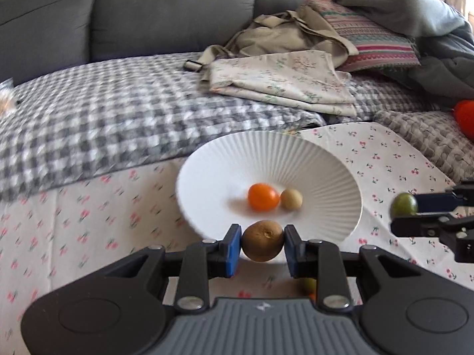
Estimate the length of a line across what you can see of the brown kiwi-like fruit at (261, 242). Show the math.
Real size: about 2.3 cm
Opposite edges: (260, 220), (263, 261)
Size in pixels = sqrt((263 - 260)^2 + (261 - 220)^2) = 41 px
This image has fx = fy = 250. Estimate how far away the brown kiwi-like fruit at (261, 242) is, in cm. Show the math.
Depth = focal length * real size / size in pixels = 250 * 2.3 / 41 = 14.0 cm
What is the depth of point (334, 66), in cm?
60.8
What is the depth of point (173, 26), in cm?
65.0
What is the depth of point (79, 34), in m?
0.544
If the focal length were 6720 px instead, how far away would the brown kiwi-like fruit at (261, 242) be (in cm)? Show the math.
Depth = focal length * real size / size in pixels = 6720 * 2.3 / 41 = 377.0 cm
